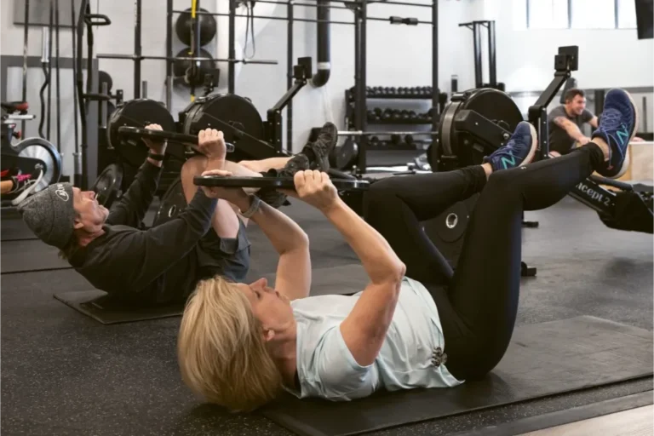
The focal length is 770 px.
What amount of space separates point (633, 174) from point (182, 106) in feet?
16.0

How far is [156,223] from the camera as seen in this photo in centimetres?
345

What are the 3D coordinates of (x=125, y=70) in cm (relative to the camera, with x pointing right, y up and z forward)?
(-220, 162, 841)

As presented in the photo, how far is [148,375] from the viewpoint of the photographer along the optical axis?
2209mm

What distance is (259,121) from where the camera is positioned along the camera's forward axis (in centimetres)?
534

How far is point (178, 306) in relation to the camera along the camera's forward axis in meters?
3.11

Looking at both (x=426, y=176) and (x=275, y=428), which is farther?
(x=426, y=176)

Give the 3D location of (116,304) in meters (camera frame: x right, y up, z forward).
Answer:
(-0.85, -0.35, 3.11)

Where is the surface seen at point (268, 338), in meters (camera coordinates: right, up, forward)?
(-0.13, -0.27, 1.71)

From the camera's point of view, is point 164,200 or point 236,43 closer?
point 164,200

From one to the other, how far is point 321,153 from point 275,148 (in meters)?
1.27

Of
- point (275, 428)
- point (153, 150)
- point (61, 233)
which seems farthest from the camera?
point (153, 150)

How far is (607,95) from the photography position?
8.65ft

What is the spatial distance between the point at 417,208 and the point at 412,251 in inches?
4.6

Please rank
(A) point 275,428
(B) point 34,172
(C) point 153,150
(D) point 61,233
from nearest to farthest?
(A) point 275,428, (D) point 61,233, (C) point 153,150, (B) point 34,172

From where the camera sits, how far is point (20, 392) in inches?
81.2

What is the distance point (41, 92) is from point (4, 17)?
125cm

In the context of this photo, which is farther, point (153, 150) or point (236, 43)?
point (236, 43)

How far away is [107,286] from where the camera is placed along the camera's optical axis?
107 inches

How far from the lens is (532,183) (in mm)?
1921

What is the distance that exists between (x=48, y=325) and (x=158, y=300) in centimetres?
42

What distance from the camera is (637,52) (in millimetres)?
9289

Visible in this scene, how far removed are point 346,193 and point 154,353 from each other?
1882 mm
